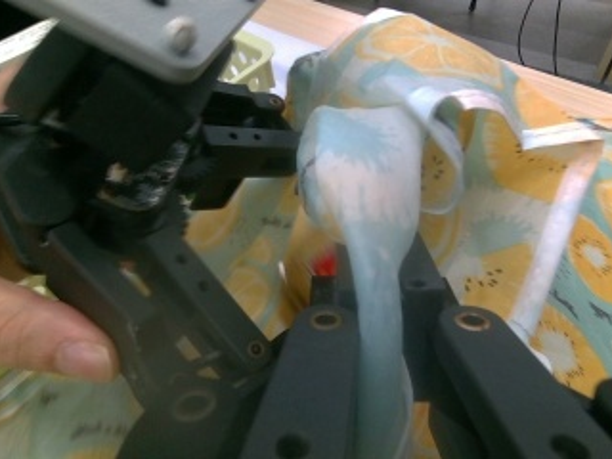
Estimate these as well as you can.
<question>What depth does the camera see pixel (98, 352) at?</question>
<answer>121 mm.</answer>
<question>How much distance separates the camera from pixel (155, 117)?</question>
<answer>104 mm.</answer>
<question>I want to know how far pixel (148, 251) is from pixel (148, 146).</question>
<answer>That's roughly 31 mm.</answer>
<question>depth check: pixel (574, 289) beyond pixel (540, 43)?</question>
<answer>no</answer>
